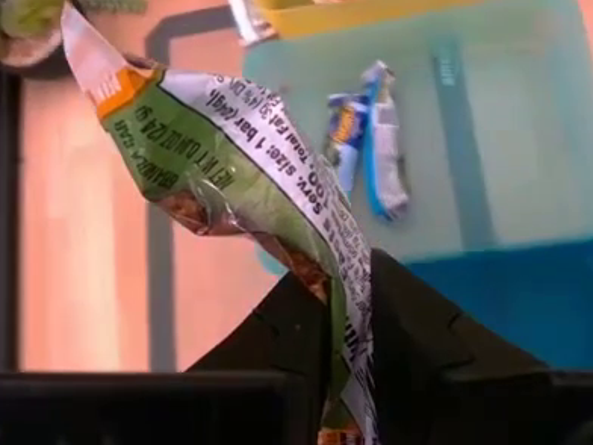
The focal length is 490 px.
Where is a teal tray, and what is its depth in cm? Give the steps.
Pixel: (518, 179)
Edges: (415, 17), (459, 252)
Span in the image = sqrt((459 - 415)^2 + (252 - 17)^2) = 239 px
True span ≈ 20.2 cm
Depth = focal length * true span / span in the image = 490 * 20.2 / 239 = 41.4 cm
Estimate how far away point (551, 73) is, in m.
0.411
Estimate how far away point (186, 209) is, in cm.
8.8
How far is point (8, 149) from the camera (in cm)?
48.8
